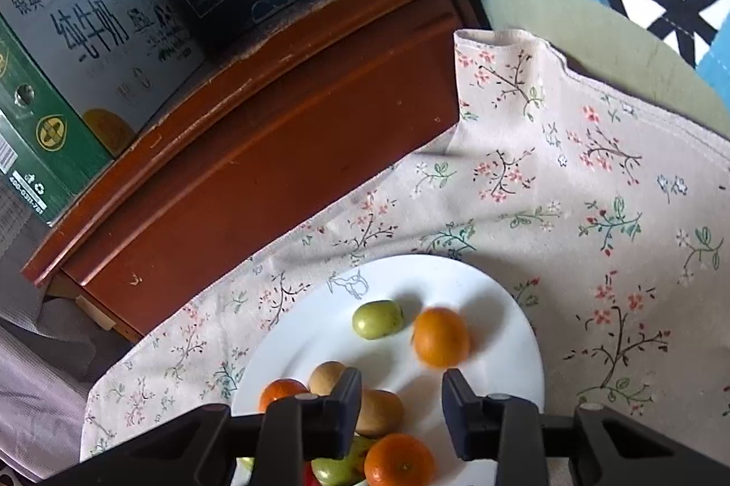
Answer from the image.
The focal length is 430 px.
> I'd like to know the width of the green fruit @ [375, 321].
0.022 meters.
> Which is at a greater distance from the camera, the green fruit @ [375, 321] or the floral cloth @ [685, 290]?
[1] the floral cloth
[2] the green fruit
2
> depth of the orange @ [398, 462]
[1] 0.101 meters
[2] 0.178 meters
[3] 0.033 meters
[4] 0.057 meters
2
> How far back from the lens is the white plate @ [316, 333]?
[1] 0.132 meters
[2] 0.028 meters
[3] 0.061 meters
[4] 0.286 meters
4
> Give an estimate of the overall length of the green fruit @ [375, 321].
0.032 meters.
